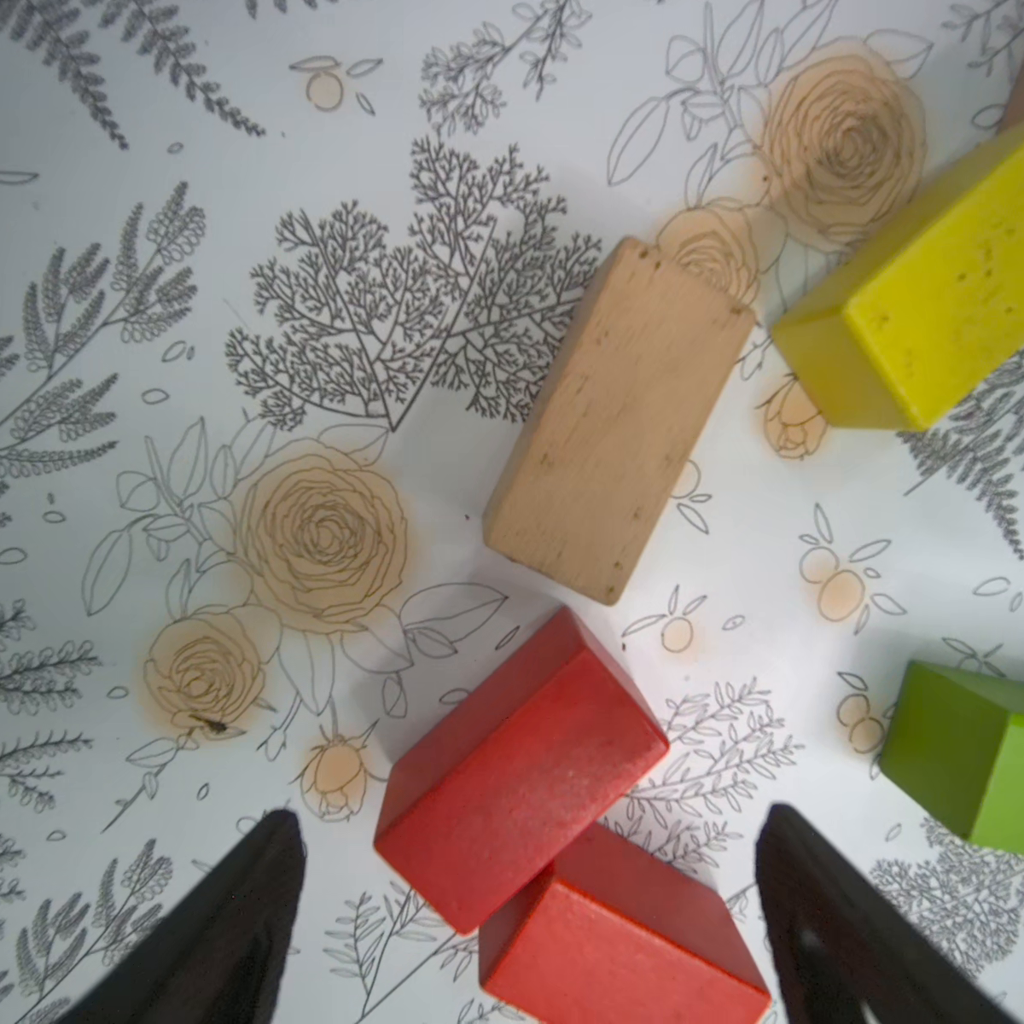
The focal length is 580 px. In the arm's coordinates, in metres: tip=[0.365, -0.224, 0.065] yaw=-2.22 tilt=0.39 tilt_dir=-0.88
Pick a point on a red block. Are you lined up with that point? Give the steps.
Red block: at (549, 741)
Where the gripper would land: (512, 760)
Gap right in the picture ≈ 0.008 m
Gap up in the picture ≈ 0.003 m
Picture right, in the arm's axes = (cos(yaw), sin(yaw)) = (cos(-2.22), sin(-2.22)) = (-0.605, -0.797)
Picture up, in the arm's axes = (-sin(yaw), cos(yaw)) = (0.797, -0.605)
Move = gap right × picture right + gap up × picture up = 0.008 × (-0.605, -0.797) + 0.003 × (0.797, -0.605) = (-0.002, -0.008) m
Goal = tip + move = (0.365, -0.224) + (-0.002, -0.008) = (0.363, -0.232) m
Distance to move = √((-0.002)² + (-0.008)²) = 0.008 m
Lined up (within 0.02 m)? 0.008 < 0.02, so yes
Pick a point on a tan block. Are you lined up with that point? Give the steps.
Tan block: at (658, 332)
Where the gripper would land: (512, 760)
Gap right in the picture ≈ 0.027 m
Gap up in the picture ≈ 0.080 m
Picture right, in the arm's axes = (cos(yaw), sin(yaw)) = (cos(-2.22), sin(-2.22)) = (-0.605, -0.797)
Picture up, in the arm's axes = (-sin(yaw), cos(yaw)) = (0.797, -0.605)
Move = gap right × picture right + gap up × picture up = 0.027 × (-0.605, -0.797) + 0.080 × (0.797, -0.605) = (0.047, -0.070) m
Goal = tip + move = (0.365, -0.224) + (0.047, -0.070) = (0.412, -0.294) m
Distance to move = √(0.047² + (-0.070)²) = 0.084 m
Lined up (within 0.02 m)? 0.084 ≥ 0.02, so no
